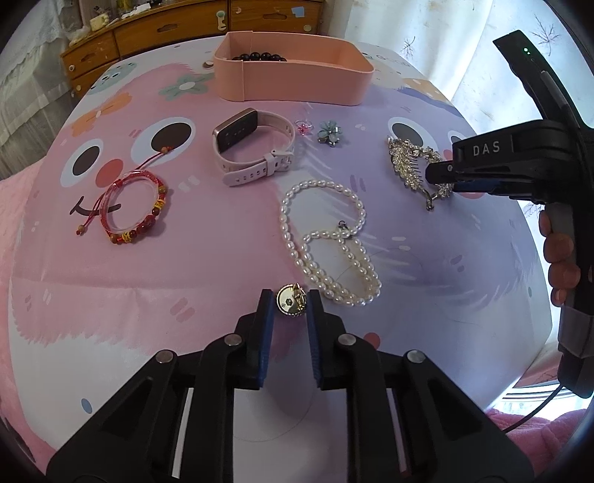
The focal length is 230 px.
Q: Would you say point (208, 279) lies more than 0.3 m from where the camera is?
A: no
